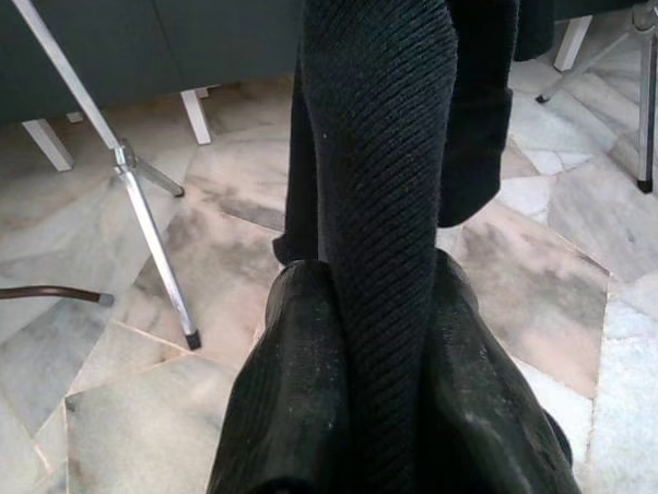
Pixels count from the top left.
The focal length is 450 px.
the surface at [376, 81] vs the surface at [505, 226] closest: The surface at [376, 81].
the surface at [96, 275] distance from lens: 97.2 cm.
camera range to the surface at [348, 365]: 6.2 cm.
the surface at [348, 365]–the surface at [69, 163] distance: 137.6 cm.
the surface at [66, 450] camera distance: 74.5 cm.
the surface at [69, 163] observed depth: 121.0 cm.
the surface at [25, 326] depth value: 90.6 cm.
